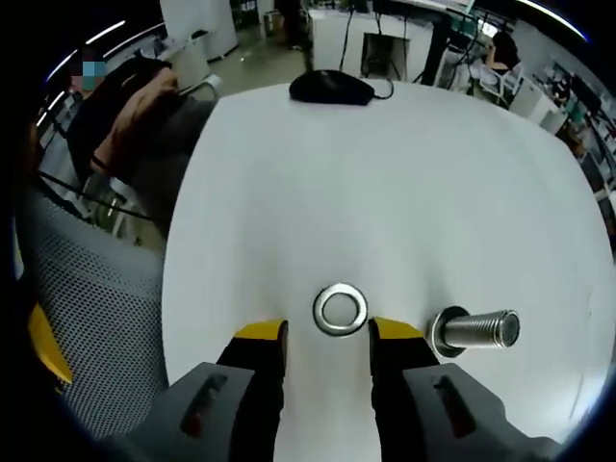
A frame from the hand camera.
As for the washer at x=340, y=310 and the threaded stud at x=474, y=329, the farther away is the washer.
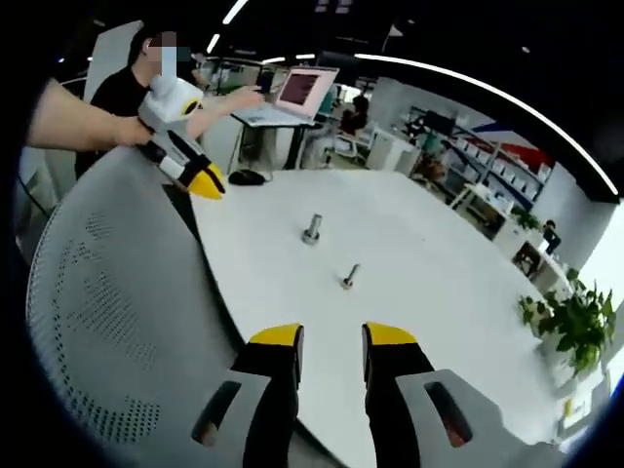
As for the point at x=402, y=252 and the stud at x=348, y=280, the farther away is the point at x=402, y=252.
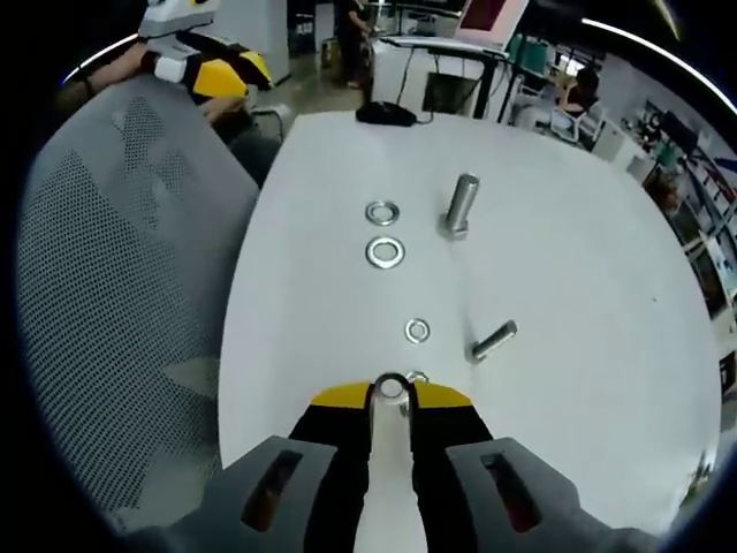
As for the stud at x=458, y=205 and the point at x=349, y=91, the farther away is the point at x=349, y=91.
